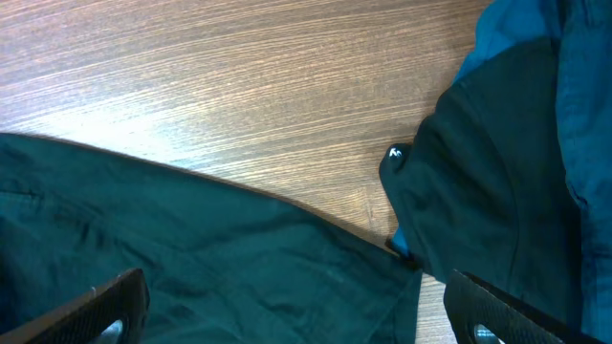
> Depth of the cloth located at (262, 276) from the viewer? (in mm) Just the number.
299
> Depth of the black fabric located at (485, 208) from the viewer? (in mm) Just the number.
259
> Is the cloth located at (262, 276) left or right of the robot hand?
left
> Relative to the gripper, is the black fabric located at (485, 208) on the left?
no
